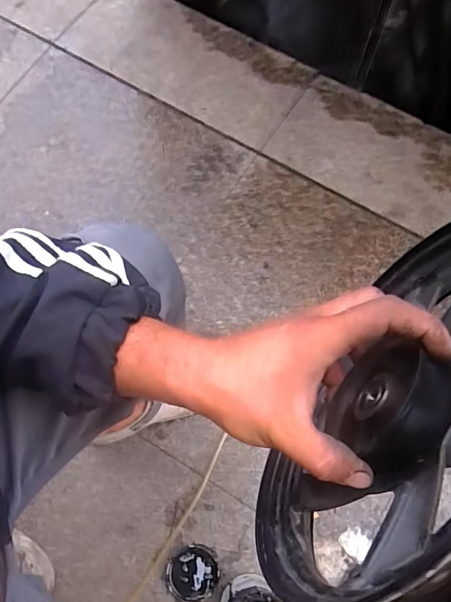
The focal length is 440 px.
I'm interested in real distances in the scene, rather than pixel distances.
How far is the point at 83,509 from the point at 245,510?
30.6 cm

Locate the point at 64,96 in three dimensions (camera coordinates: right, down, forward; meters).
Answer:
(-0.392, -0.483, 1.128)

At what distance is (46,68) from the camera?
3.763ft

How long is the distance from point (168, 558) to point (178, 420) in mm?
254

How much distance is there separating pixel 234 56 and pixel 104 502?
1089 mm

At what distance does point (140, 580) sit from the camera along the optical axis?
0.726m

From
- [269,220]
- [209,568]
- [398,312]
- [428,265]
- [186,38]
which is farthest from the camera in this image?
[186,38]

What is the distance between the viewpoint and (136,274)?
1.132 feet

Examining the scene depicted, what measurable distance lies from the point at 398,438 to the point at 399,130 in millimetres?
1027

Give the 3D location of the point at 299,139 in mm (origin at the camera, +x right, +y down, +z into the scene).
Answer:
(170, -370, 1118)

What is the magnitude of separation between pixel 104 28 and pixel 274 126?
0.518m

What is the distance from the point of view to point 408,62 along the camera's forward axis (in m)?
1.165

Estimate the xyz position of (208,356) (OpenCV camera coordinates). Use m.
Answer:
(-0.011, 0.036, 0.278)

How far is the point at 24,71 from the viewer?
1.151 m

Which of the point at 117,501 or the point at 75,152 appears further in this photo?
the point at 75,152

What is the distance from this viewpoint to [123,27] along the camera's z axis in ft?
3.993

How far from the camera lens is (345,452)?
0.248 metres

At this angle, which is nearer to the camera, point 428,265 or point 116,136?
point 428,265

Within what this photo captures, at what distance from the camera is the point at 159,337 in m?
0.291

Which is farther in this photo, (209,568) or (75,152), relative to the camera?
(75,152)

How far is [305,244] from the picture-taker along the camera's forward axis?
1009 millimetres

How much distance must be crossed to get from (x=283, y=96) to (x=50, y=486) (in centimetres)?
103.1

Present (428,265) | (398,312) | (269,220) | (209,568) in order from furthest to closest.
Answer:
1. (269,220)
2. (209,568)
3. (428,265)
4. (398,312)
